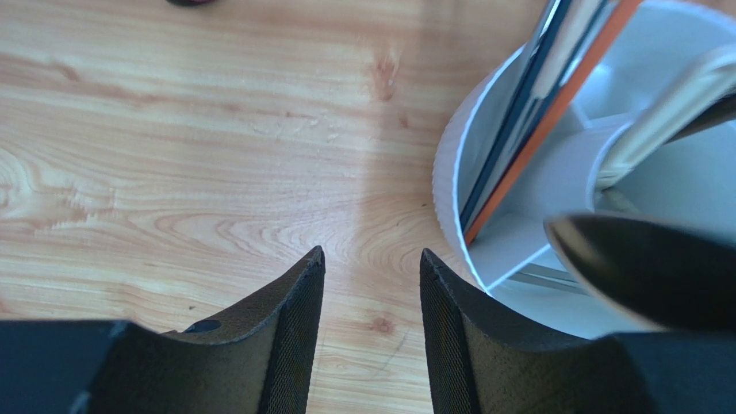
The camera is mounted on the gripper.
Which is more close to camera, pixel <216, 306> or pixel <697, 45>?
pixel <697, 45>

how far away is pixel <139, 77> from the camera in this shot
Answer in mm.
247 mm

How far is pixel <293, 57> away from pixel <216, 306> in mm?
180 mm

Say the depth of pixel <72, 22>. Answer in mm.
244 mm

